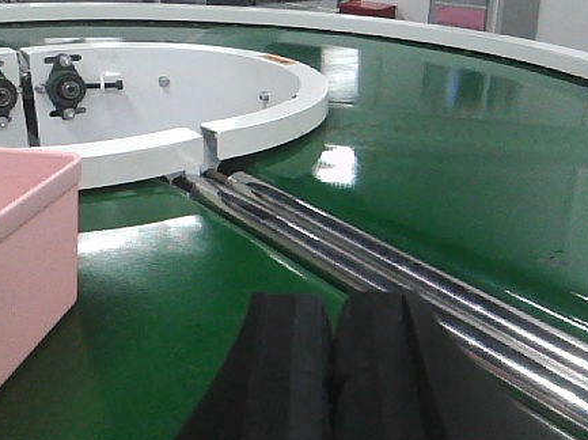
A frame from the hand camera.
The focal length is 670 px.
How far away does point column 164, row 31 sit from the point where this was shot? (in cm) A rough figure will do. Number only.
148
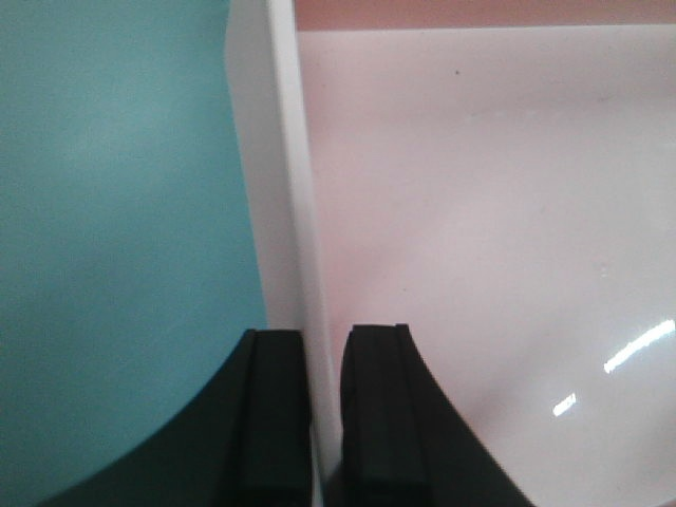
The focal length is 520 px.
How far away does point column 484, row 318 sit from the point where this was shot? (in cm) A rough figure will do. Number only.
22
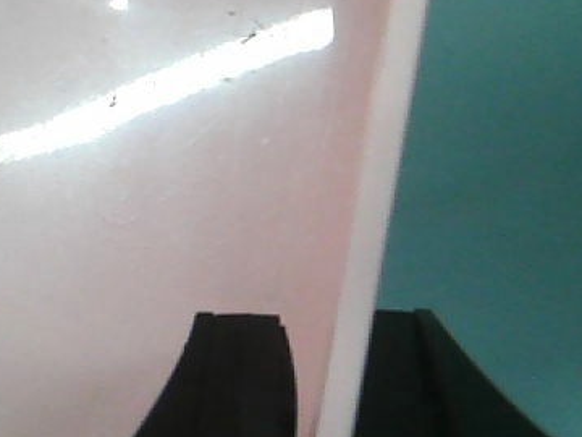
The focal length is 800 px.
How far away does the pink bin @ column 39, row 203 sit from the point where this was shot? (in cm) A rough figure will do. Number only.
20
